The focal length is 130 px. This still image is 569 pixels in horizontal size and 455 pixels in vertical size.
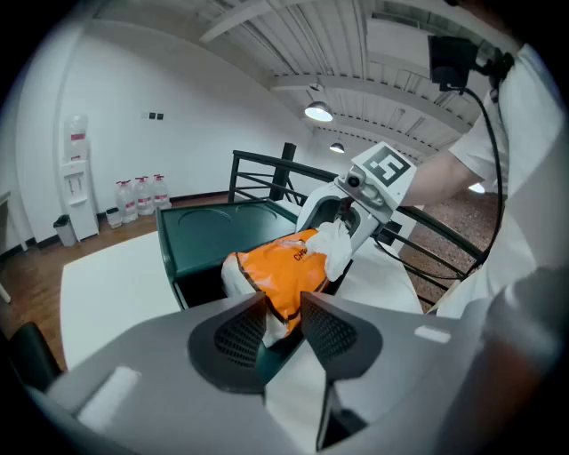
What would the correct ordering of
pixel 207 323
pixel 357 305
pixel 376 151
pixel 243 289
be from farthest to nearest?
pixel 376 151
pixel 243 289
pixel 357 305
pixel 207 323

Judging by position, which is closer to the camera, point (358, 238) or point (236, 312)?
point (236, 312)

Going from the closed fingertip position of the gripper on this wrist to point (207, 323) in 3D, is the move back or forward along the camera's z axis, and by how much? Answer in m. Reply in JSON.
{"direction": "back", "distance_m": 0.055}

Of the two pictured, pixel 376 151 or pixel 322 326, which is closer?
pixel 322 326

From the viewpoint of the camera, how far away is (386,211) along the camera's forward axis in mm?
165

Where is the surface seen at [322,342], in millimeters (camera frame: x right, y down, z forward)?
(27, 84, 78)

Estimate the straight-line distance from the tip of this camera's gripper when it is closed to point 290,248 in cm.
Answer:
4.2

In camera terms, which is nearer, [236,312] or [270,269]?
[236,312]

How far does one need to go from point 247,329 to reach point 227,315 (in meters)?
0.025

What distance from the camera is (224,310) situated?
0.237 feet

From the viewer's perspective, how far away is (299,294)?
10.6 centimetres

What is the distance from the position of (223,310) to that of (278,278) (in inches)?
2.03

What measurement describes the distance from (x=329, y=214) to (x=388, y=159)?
0.129 m

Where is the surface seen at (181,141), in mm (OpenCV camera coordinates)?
(-1816, -1502, 1770)

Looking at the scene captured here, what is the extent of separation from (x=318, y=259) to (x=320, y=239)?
0.025m

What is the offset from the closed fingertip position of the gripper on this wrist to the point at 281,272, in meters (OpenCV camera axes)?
(-0.011, -0.013, 0.005)

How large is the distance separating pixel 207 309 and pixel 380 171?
0.241 m

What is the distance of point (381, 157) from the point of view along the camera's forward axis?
161mm

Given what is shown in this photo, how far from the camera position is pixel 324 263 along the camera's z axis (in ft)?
0.444

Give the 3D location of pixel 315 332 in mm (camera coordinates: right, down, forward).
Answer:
(23, 83, 88)

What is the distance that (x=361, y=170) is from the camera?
0.551ft

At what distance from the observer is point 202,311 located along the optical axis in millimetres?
66

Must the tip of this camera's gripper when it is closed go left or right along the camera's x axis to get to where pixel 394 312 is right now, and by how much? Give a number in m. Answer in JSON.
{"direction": "right", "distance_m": 0.055}

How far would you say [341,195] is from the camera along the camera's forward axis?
19.3cm

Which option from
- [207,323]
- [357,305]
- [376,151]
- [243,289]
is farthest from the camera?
[376,151]

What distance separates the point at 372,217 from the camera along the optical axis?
172mm

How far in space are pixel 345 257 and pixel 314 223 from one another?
0.096m
